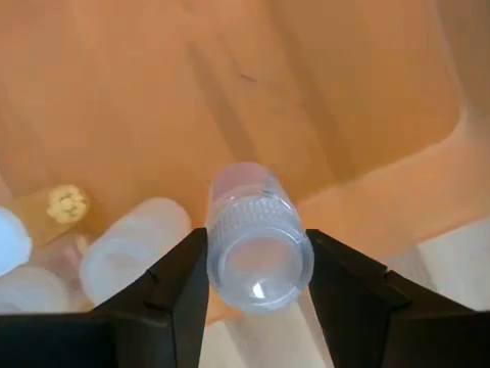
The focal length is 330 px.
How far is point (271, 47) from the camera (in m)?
0.160
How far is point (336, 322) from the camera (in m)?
0.081
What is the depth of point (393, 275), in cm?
7.2
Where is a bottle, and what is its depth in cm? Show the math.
Location: (259, 260)
Endpoints: (209, 238), (307, 236)
Apparent size = √((307 − 209)² + (238 − 236)²) = 98 px
True size ≈ 2.7 cm
Distance from the camera = focal length × true size / apparent size = 330 × 2.7 / 98 = 9.1 cm
